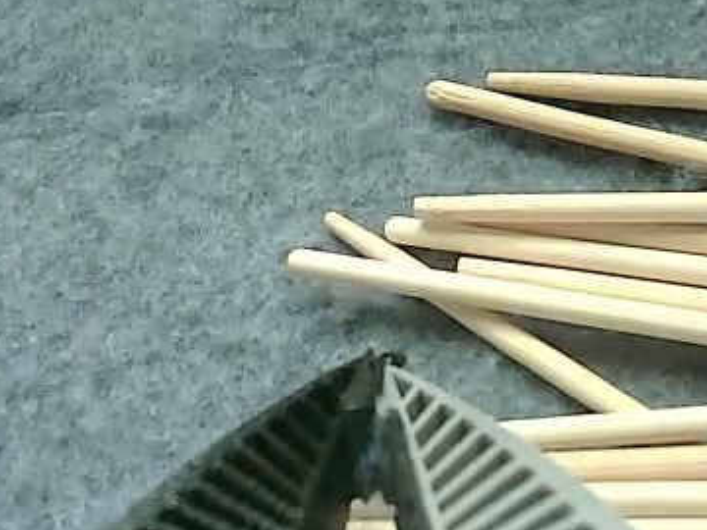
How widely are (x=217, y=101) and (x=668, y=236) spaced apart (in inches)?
4.18

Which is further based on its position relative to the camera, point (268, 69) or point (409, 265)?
point (268, 69)

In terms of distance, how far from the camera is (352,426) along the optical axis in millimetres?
123

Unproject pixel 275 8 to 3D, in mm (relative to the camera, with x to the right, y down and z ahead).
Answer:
(-18, -60, 209)

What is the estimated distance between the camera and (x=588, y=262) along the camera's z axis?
16.2 centimetres

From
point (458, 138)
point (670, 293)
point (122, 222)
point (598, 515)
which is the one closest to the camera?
point (598, 515)

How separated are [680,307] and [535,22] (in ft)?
0.230

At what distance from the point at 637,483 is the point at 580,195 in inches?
2.20

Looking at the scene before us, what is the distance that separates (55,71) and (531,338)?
138 millimetres

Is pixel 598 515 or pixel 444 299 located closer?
pixel 598 515

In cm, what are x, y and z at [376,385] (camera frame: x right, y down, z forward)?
(0.3, 1.8, 13.1)

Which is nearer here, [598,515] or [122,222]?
[598,515]

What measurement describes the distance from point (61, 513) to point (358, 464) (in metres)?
0.090

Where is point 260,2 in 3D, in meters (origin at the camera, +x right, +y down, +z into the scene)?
(-0.022, -0.062, 0.211)

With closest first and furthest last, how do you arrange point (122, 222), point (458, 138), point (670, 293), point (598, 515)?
point (598, 515), point (670, 293), point (458, 138), point (122, 222)

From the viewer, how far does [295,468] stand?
10.8 centimetres

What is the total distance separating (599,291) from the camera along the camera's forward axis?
15.9 cm

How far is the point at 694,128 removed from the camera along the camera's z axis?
16.7 cm

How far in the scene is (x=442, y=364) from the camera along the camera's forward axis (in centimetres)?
17.0

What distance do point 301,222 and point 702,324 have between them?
84 mm

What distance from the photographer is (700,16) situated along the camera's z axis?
0.173 meters

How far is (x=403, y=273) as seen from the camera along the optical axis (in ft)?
0.552

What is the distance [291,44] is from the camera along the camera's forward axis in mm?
204
